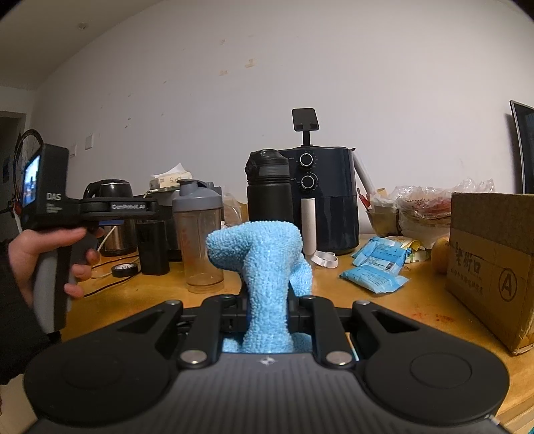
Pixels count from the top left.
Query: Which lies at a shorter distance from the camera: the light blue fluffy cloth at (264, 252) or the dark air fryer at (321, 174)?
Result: The light blue fluffy cloth, by the look of it.
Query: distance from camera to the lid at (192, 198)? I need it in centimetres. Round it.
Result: Somewhere near 41 cm.
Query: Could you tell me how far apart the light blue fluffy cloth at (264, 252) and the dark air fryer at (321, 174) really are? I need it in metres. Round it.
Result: Roughly 0.53 m in a straight line.
